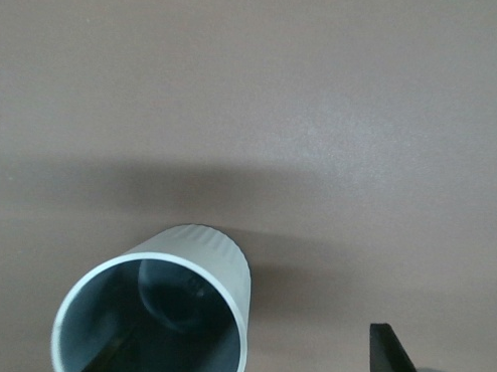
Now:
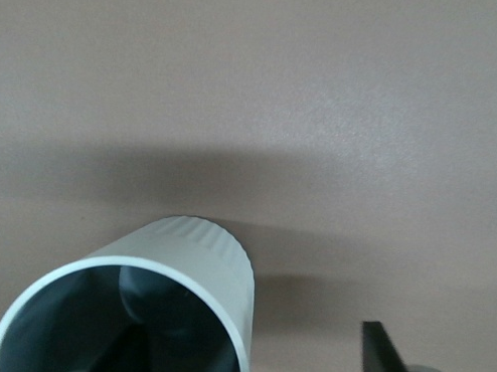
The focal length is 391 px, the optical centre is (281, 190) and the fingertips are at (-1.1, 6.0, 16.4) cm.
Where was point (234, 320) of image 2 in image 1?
[241, 312]
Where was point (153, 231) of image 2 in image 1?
[170, 236]
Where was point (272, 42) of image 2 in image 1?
[265, 81]
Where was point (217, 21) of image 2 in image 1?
[221, 64]
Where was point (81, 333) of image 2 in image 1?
[112, 318]
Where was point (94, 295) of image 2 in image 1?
[120, 288]
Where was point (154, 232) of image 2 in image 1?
[171, 237]
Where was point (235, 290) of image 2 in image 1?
[237, 281]
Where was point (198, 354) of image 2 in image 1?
[203, 340]
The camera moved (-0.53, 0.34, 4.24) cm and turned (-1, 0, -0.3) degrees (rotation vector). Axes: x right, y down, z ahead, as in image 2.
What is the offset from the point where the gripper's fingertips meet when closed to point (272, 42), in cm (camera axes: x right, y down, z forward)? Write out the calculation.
Match in image 1: (265, 81)
Lens distortion: small
Corrected for the turn = (265, 81) rotated by (1, 0, 0.3) degrees = (266, 74)
Shift in y = 74 - 42 = 32 px
Pixels from centre = 74 - 190 = -116 px
Depth = (focal length · move down - pixels from centre · move ahead) / shift = (391 · 0.34 - (-116) · 4.24) / 32 = (132.94 - (-491.84)) / 32 = 624.78 / 32 = 19.5 cm
Right of the camera = (x - centre x) · depth / focal length = (272 - 281) · 19.5 / 391 = -0.4 cm
Down from the camera = (y - centre y) · depth / focal length = (42 - 190) · 19.5 / 391 = -7.4 cm
From the fingertips = (right, down, depth) - fingertips = (-0.4, -7.4, 19.5) - (-1.1, 6.0, 16.4) = (0.7, -13.4, 3.1) cm
Between the fingers? no
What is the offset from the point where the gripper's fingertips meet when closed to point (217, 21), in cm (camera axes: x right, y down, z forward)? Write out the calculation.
Match in image 1: (221, 64)
Lens distortion: small
Corrected for the turn = (221, 64) rotated by (1, 0, 0.3) degrees = (221, 56)
Shift in y = 56 - 21 = 35 px
Pixels from centre = 56 - 190 = -134 px
Depth = (focal length · move down - pixels from centre · move ahead) / shift = (391 · 0.34 - (-134) · 4.24) / 35 = (132.94 - (-568.16)) / 35 = 701.1 / 35 = 20.0 cm
Right of the camera = (x - centre x) · depth / focal length = (217 - 281) · 20.0 / 391 = -3.3 cm
Down from the camera = (y - centre y) · depth / focal length = (21 - 190) · 20.0 / 391 = -8.6 cm
From the fingertips = (right, down, depth) - fingertips = (-3.3, -8.6, 20.0) - (-1.1, 6.0, 16.4) = (-2.2, -14.6, 3.6) cm
Between the fingers? no
